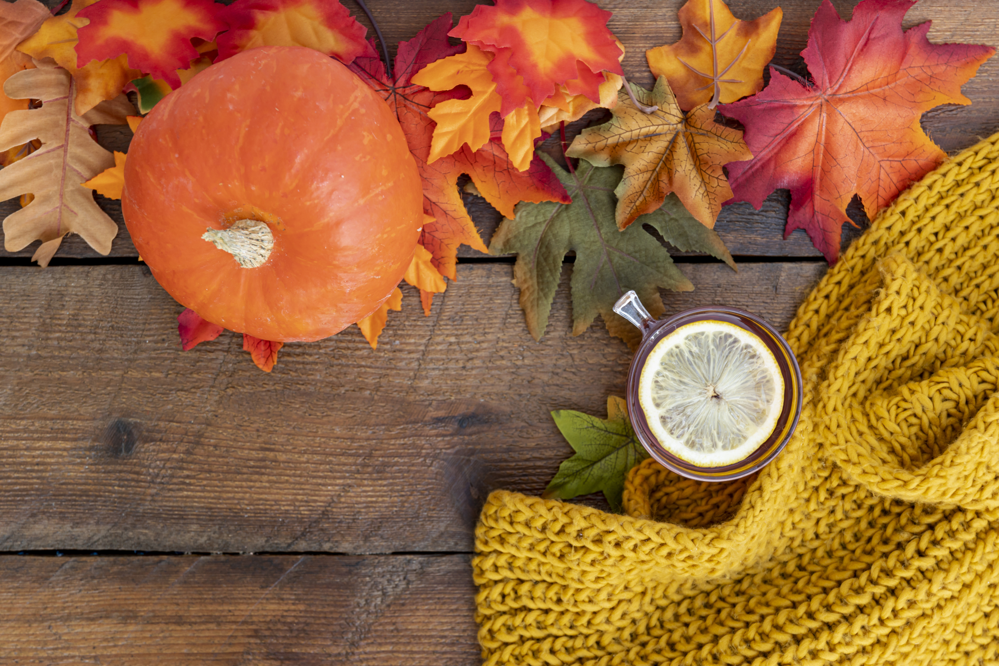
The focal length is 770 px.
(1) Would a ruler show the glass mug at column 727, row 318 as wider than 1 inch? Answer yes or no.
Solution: Yes.
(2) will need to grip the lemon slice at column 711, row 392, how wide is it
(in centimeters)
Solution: The lemon slice at column 711, row 392: about 6.5 centimeters.
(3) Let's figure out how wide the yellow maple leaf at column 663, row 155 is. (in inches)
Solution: 3.2 inches wide.
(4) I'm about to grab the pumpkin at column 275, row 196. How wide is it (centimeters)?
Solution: About 11.7 centimeters.
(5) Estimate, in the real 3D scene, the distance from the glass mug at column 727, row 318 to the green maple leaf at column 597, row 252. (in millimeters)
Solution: I'd say 68 millimeters.
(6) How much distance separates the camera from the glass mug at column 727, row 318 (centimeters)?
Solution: Maybe 36.0 centimeters.
